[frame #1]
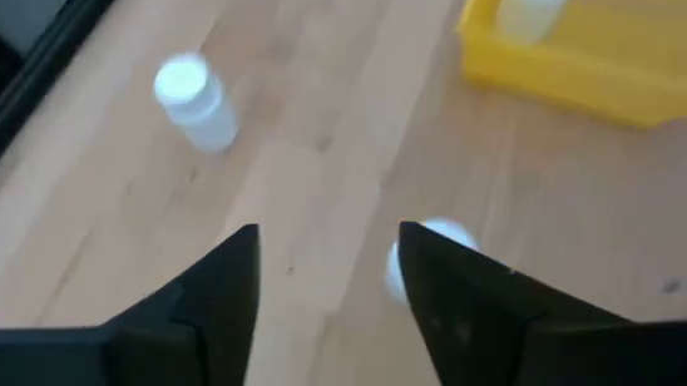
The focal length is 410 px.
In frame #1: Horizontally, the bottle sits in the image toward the left.
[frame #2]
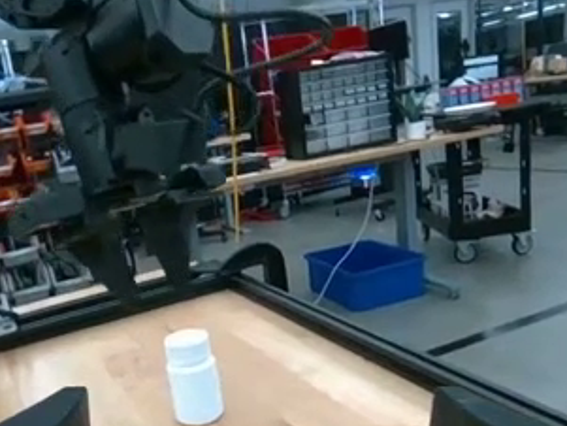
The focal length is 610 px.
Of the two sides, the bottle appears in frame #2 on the left.
